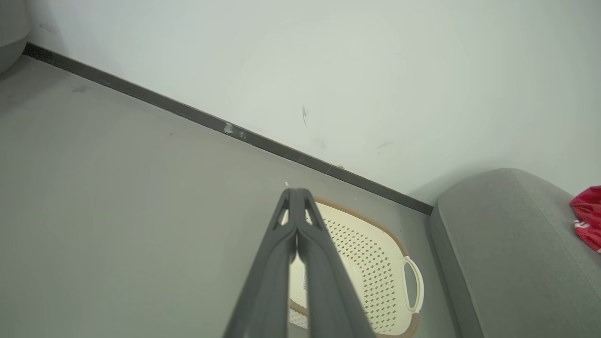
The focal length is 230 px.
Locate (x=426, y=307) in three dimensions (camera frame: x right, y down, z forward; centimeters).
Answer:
(32.7, 37.6, 58.3)

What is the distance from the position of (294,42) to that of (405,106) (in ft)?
1.051

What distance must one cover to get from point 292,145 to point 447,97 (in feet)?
1.427

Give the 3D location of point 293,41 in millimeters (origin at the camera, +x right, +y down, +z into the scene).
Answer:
(-13, -279, 528)

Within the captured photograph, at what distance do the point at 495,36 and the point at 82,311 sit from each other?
89.9 centimetres

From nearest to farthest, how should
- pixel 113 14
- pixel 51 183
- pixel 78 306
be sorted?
1. pixel 78 306
2. pixel 51 183
3. pixel 113 14

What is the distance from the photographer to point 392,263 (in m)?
0.494

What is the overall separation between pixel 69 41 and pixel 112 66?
0.402 feet

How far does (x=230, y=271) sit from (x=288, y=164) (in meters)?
0.372

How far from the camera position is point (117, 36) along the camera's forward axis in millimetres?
569

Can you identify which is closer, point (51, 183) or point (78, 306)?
point (78, 306)

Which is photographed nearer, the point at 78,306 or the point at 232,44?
the point at 78,306

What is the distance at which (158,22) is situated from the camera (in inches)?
21.08

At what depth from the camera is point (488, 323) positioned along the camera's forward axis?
470 mm

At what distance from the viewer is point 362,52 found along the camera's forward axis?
52.5cm

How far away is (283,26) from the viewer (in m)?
0.510

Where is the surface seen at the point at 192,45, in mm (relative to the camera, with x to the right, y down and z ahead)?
(-263, -287, 563)

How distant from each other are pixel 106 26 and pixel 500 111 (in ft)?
3.318

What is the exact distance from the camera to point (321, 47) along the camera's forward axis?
0.529 meters

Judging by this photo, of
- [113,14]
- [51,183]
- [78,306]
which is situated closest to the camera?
[78,306]

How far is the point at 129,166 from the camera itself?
0.527 metres

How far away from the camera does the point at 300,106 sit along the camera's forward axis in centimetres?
63.6
